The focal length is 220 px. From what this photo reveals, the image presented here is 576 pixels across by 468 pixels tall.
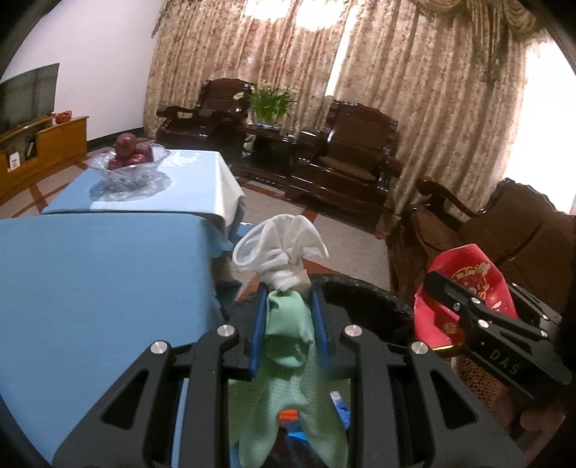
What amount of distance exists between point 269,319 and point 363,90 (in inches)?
99.01

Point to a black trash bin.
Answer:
(374, 298)

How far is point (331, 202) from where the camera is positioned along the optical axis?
5.687 feet

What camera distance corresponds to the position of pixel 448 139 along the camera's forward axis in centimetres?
178.6

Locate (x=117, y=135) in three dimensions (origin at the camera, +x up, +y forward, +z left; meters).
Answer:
(1.617, 2.485, 2.770)

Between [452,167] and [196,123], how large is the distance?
114.65 inches

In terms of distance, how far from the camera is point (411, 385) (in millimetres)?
52

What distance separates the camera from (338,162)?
1833mm

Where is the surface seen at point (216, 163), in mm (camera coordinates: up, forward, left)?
(277, 786, 282)

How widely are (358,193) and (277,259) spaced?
5.442 feet

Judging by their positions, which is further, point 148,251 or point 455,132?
point 455,132

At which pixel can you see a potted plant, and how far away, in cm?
[270,104], 171.4 cm

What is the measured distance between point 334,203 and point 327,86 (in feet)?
4.529

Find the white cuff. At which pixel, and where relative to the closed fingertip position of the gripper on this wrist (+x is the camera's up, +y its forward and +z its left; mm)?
(279, 245), offset (30, -7, 6)

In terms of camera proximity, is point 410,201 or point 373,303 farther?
point 410,201

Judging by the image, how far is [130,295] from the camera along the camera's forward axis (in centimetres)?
26.0

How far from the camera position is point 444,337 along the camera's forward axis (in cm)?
11.3

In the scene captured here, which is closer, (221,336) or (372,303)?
(221,336)

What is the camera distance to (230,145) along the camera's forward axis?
212.9cm

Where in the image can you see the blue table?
(90, 288)

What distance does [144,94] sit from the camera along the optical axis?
2576mm
